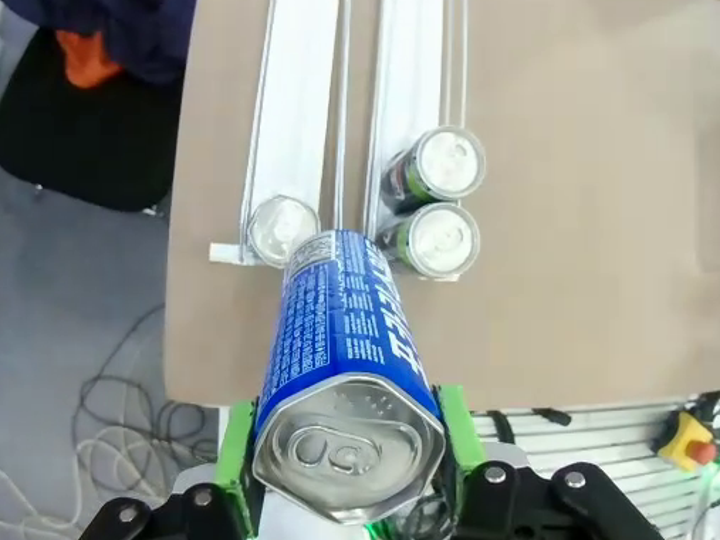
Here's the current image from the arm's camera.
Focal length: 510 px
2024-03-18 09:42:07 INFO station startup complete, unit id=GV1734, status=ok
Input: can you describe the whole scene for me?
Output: a gripper with green pads is holding a blue can over a brown tabletop. on the table there are long white channels with metal-looking rails, and a few more can-like containers stand near their ends. off to the left there's a black seat with dark and orange fabric on it, plus some loose cables on the grey floor.
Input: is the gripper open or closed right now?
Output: partly open, gripping something
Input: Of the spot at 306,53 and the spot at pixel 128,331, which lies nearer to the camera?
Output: The nearer to the camera, of the spot at 306,53 and the spot at pixel 128,331, is the spot at 306,53.
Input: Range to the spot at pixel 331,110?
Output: Relative to the camera, the spot at pixel 331,110 sits at a depth of 50.2 centimeters.
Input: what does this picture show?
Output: a gripper holds a blue drink can above a brown table with white channels and a few other cans on it.
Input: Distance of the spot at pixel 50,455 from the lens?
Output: The spot at pixel 50,455 appears at a camera distance of 128.7 centimeters.
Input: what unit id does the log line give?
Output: the unit id in the log is GV1734.
